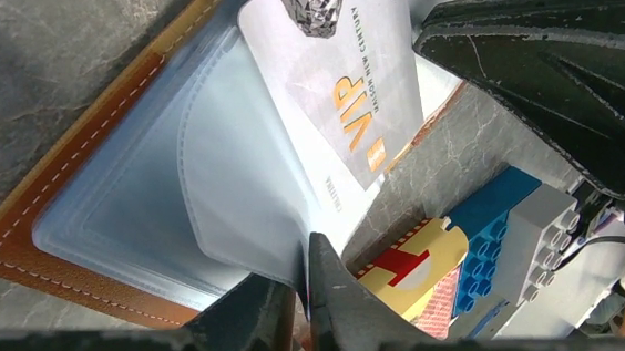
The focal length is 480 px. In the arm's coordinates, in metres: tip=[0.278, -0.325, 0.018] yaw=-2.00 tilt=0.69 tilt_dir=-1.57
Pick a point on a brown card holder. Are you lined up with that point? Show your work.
Brown card holder: pixel (7, 256)
Going straight down, the gripper lands at: (274, 219)
Gap right in the image: about -0.072 m
Gap up in the image: about 0.030 m (measured parallel to the ground, though from here the point appears below the landing spot)
Image right, in the arm's axes = (cos(yaw), sin(yaw)) = (cos(-2.00), sin(-2.00)) = (-0.416, -0.909)
Image up, in the arm's axes = (-sin(yaw), cos(yaw)) = (0.909, -0.416)
Move = gap right * image right + gap up * image up = -0.072 * (-0.416, -0.909) + 0.030 * (0.909, -0.416) = (0.057, 0.053) m
Goal = tip + move = (0.278, -0.325) + (0.057, 0.053) = (0.335, -0.272) m
Distance to move = sqrt(0.057^2 + 0.053^2) = 0.078 m
Lined up (within 0.02 m)? 0.078 >= 0.02, so no
